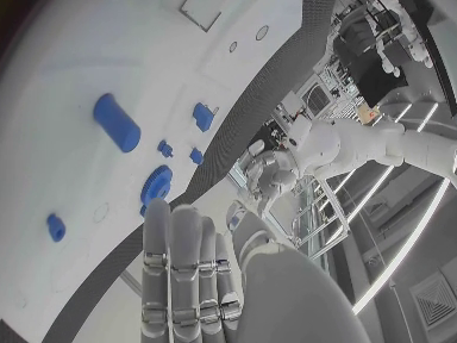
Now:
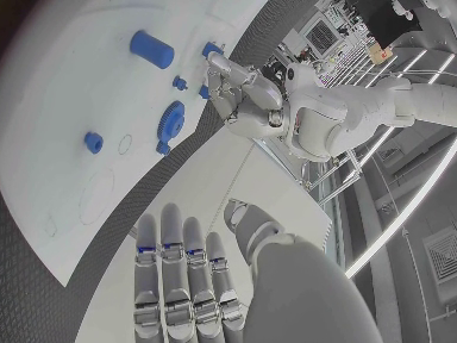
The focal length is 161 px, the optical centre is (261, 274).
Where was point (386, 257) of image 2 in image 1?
[374, 311]
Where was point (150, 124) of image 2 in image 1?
[131, 190]
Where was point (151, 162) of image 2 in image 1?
[134, 225]
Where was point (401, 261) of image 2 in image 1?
[390, 312]
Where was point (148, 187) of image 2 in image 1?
[131, 246]
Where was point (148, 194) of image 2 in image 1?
[131, 253]
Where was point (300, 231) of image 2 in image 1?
hidden
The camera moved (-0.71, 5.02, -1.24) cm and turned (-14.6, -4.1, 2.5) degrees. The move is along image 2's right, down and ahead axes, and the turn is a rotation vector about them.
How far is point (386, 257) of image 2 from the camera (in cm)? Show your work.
Same point in image 1: (374, 311)
Lens distortion: too large to triangulate
Estimated depth ≈ 228.6 cm
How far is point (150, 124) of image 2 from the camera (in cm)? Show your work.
Same point in image 1: (131, 190)
Lens distortion: too large to triangulate
Estimated depth ≈ 16.2 cm
